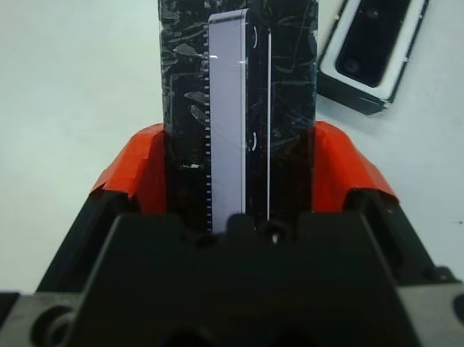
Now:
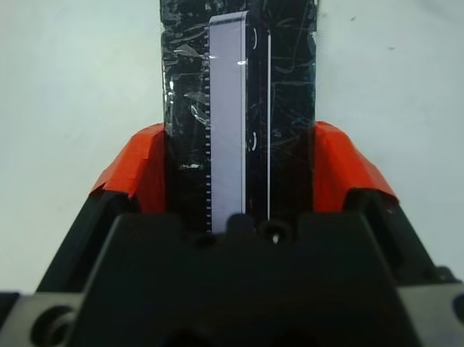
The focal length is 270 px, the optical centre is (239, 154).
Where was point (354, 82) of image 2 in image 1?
[451, 51]
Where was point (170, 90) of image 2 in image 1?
moved
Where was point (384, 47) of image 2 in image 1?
out of view
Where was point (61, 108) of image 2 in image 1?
hidden
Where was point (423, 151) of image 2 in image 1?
out of view
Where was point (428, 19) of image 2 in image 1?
out of view
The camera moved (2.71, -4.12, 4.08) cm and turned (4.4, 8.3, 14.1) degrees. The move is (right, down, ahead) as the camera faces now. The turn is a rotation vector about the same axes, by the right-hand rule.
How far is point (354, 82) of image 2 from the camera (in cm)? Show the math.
Same point in image 1: (451, 51)
Lens distortion: small
With the camera's turn undone = (451, 51) rotated by (-4.4, -8.3, -14.1) degrees = (365, 44)
Parallax in y = 44 − 82 = -38 px
Pixels from centre = 44 − 154 = -110 px
Depth = (focal length × move down − pixels from centre × move ahead) ÷ parallax = (270 × (-4.12) − (-110) × 4.08) ÷ (-38) = (-1112.4 − (-448.8)) ÷ (-38) = -663.6 ÷ (-38) = 17.5 cm
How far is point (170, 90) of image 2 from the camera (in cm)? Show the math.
Same point in image 1: it moved, so can't triangulate
Depth by eye ≈ 10.8 cm
